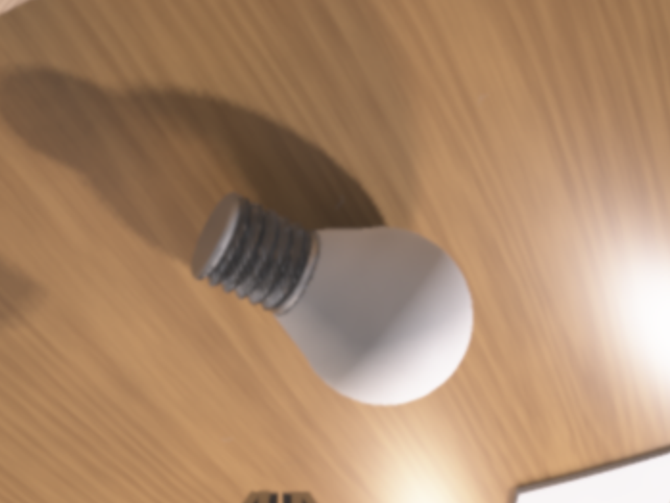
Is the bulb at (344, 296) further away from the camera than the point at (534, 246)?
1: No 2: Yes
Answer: 1: No
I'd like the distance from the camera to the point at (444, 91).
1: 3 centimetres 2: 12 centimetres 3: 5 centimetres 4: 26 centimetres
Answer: 2: 12 centimetres
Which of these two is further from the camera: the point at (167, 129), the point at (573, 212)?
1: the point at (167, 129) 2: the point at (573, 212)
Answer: 2: the point at (573, 212)
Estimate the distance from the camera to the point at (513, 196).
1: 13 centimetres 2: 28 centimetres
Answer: 1: 13 centimetres
